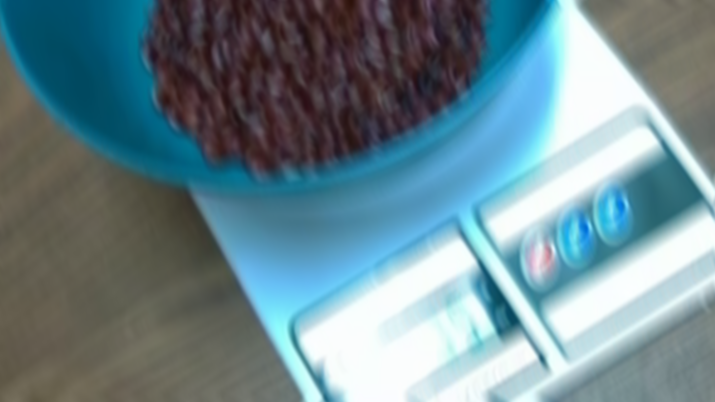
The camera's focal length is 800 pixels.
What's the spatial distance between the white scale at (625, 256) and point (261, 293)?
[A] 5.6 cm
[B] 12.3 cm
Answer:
B
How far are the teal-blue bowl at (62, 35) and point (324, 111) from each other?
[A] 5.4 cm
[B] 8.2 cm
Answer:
B
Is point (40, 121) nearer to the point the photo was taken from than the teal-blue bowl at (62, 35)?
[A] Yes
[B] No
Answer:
B
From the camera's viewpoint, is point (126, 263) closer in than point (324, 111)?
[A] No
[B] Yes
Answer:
A
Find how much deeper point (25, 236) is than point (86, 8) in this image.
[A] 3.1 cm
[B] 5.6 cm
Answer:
B
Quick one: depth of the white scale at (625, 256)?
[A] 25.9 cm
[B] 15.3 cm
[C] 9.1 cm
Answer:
A
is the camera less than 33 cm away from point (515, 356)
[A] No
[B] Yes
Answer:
B
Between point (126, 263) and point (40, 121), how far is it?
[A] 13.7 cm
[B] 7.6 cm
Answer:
B
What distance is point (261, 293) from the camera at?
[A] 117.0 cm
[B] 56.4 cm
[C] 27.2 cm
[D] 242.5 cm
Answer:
C
